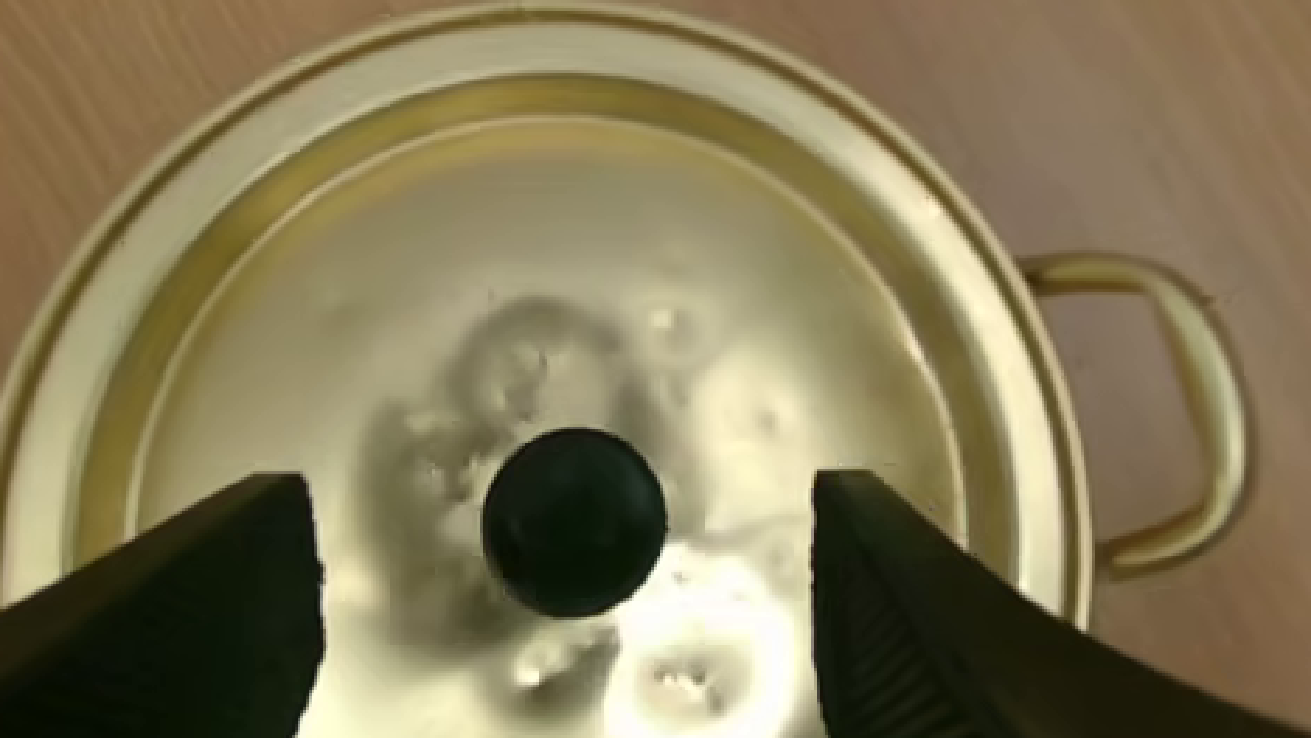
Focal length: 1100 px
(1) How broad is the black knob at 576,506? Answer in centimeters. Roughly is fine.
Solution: 3 cm
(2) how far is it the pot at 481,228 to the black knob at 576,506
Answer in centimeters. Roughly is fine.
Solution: 5 cm
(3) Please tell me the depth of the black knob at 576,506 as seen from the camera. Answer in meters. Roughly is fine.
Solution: 0.15 m
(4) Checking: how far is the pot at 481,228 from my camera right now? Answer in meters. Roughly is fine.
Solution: 0.18 m
